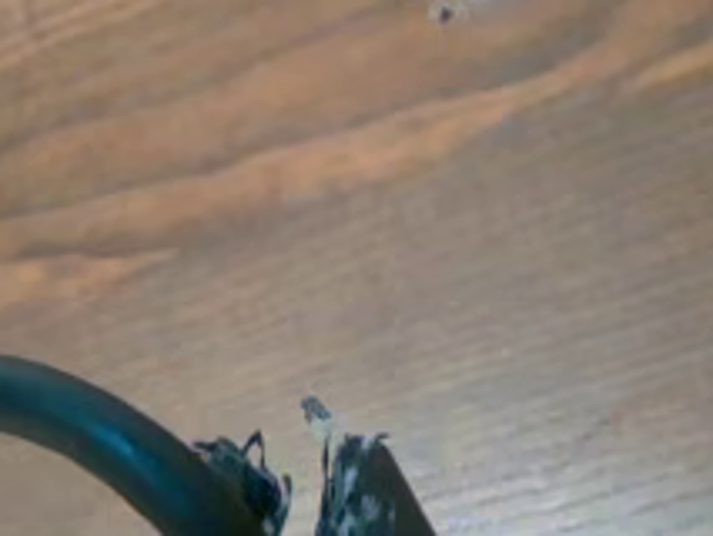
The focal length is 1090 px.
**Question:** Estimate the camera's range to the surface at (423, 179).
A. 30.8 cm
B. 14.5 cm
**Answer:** A

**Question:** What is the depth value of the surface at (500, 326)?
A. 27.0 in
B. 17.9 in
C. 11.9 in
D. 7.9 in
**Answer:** C

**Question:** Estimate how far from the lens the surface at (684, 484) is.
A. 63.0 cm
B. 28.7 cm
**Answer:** B

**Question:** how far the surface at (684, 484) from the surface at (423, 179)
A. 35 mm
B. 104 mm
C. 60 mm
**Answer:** B

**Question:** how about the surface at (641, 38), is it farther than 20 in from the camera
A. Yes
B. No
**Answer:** B

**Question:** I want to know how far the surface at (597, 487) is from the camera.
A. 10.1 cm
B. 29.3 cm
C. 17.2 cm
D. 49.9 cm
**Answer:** B

